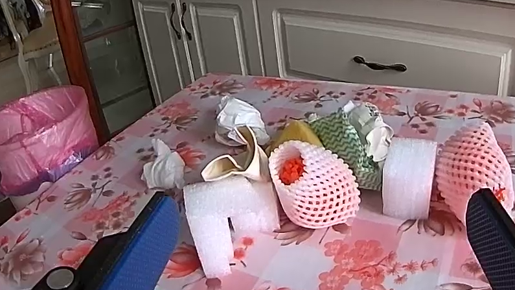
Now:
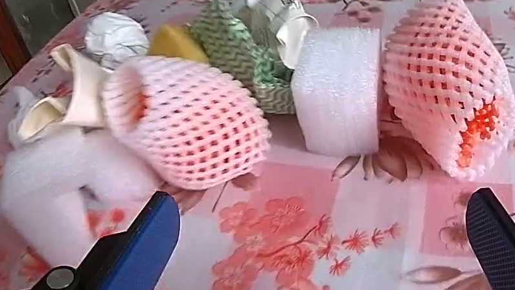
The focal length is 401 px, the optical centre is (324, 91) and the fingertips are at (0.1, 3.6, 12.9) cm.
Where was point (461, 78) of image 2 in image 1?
[483, 175]
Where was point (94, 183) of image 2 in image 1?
[238, 217]
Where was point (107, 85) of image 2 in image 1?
[271, 154]
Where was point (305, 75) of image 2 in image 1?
[391, 166]
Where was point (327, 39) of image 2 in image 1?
[405, 145]
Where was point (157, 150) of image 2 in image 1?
[299, 197]
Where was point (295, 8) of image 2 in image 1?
[378, 120]
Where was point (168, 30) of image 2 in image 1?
[299, 124]
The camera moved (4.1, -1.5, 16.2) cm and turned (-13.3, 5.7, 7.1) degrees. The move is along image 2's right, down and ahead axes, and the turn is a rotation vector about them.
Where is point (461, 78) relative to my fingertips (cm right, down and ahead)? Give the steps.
Same point in image 1: (483, 175)
Lens distortion: too large to triangulate
Depth by eye ~ 20.8 cm
Right of the camera ~ 7.4 cm
Down from the camera ~ -0.7 cm
Offset = (right, down, depth) - fingertips = (7.4, -0.7, 20.8) - (0.1, 3.6, 12.9) = (7.3, -4.3, 7.9) cm
Between the fingers? no
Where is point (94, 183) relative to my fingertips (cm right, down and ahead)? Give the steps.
Same point in image 1: (238, 217)
Lens distortion: too large to triangulate
Depth by eye ~ 23.4 cm
Right of the camera ~ -15.6 cm
Down from the camera ~ 6.2 cm
Offset = (right, down, depth) - fingertips = (-15.6, 6.2, 23.4) - (0.1, 3.6, 12.9) = (-15.7, 2.6, 10.5) cm
Between the fingers? no
